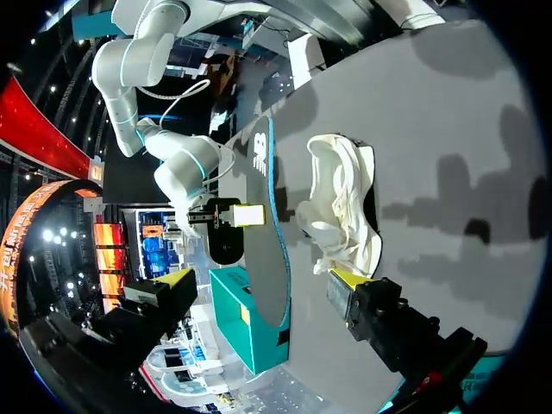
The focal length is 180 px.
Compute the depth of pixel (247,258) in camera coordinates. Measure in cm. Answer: 24.3
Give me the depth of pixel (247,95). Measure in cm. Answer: 239.0
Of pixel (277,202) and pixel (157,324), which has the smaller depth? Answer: pixel (157,324)
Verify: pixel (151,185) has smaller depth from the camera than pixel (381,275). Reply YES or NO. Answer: NO
